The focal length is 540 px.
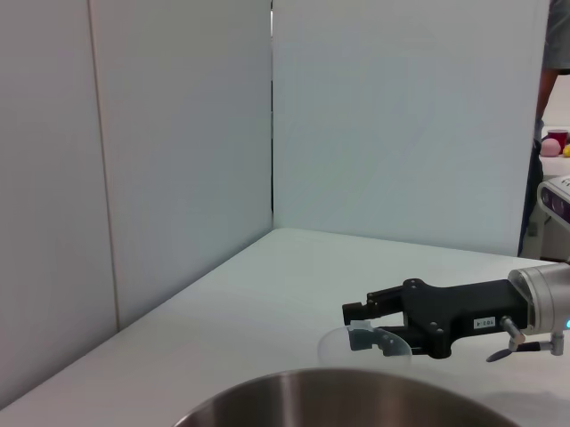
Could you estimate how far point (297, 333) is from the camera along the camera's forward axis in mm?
588

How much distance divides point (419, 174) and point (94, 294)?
1.663 ft

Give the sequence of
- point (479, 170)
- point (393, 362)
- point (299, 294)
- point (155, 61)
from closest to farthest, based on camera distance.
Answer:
point (393, 362)
point (155, 61)
point (299, 294)
point (479, 170)

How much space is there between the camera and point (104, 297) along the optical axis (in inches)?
22.91

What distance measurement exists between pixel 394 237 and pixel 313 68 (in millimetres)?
299

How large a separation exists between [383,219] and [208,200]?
0.973 feet

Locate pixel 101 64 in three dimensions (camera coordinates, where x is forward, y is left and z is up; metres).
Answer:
(0.534, 0.174, 0.148)

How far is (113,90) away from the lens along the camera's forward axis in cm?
55.3

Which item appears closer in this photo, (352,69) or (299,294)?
(299,294)

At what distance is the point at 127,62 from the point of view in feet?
1.858

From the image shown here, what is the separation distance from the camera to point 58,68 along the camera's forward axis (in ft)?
1.599

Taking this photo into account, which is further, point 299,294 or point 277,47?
point 277,47

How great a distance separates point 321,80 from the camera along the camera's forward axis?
33.39 inches

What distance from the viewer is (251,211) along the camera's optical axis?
0.871 m

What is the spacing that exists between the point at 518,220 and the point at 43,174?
64.3cm

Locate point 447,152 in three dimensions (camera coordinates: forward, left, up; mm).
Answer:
(808, -250, 94)

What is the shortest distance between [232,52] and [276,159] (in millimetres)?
216

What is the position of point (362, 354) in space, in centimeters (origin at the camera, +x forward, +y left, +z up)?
(43.5, -6.6, -11.1)

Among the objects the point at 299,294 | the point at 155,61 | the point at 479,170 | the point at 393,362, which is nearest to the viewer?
the point at 393,362

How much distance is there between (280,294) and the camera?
685 millimetres

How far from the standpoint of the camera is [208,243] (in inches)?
29.94

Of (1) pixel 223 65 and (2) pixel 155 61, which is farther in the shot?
(1) pixel 223 65

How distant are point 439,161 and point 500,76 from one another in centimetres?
14.2
